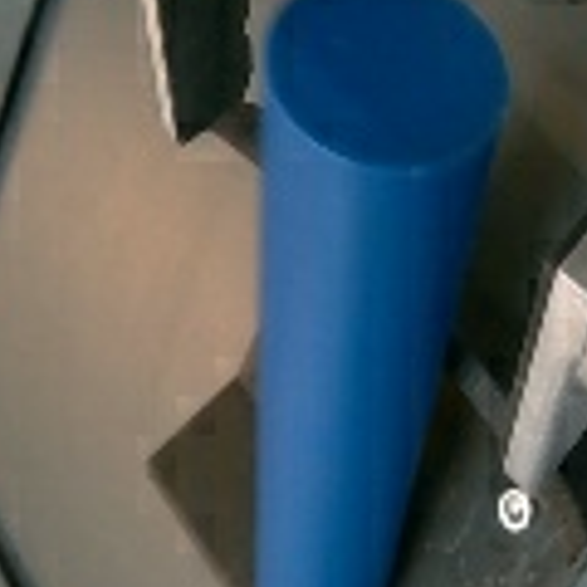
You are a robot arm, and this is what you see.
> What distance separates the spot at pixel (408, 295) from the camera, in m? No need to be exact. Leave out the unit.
0.13
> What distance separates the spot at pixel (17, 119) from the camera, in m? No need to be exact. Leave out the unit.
0.35
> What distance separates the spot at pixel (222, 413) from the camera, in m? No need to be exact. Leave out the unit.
0.27
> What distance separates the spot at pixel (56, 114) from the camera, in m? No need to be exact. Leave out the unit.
0.34
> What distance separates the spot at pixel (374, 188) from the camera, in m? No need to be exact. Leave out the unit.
0.12
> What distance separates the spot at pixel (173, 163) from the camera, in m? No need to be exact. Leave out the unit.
0.30
